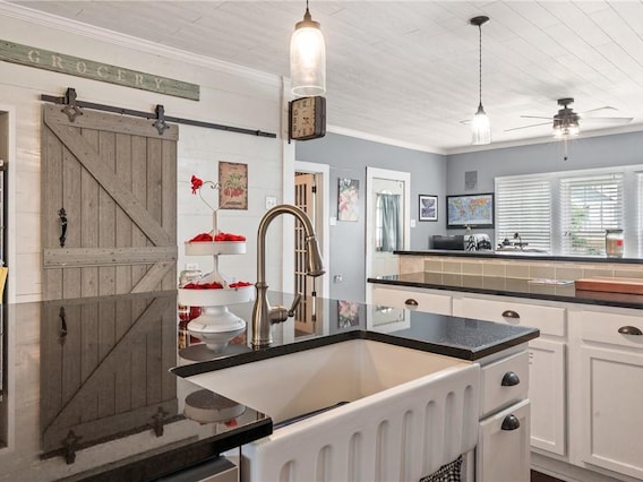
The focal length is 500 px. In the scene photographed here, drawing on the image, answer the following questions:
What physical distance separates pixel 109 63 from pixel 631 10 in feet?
10.6

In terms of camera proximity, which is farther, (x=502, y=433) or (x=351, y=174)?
(x=351, y=174)

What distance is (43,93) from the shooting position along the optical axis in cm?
299

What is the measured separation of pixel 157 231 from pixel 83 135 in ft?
2.55

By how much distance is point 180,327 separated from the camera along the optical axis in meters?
1.44

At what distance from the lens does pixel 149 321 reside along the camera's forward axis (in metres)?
1.52

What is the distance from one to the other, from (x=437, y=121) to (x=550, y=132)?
1702 millimetres

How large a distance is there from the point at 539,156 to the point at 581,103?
1.94 meters

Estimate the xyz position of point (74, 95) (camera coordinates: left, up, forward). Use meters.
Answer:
(1.54, 0.90, 3.07)

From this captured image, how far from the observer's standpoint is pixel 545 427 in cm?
248

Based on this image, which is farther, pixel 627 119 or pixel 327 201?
pixel 327 201

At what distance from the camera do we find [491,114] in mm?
5450

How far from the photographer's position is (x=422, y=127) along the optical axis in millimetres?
6081

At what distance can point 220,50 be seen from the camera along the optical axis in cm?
354

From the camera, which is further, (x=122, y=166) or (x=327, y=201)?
(x=327, y=201)

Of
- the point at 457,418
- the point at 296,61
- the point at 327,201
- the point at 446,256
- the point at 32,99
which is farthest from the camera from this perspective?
the point at 327,201

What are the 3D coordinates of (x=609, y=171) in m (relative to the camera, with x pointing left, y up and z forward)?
(-3.58, 0.87, 6.16)

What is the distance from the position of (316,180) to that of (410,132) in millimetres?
1495

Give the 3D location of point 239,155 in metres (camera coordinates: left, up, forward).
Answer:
(0.66, 0.68, 3.95)

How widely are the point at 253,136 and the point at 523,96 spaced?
2608 mm

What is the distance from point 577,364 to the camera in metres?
2.36

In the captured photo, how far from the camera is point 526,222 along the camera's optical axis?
6964 millimetres

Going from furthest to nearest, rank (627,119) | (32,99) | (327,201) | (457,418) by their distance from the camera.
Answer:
(327,201) > (627,119) > (32,99) > (457,418)
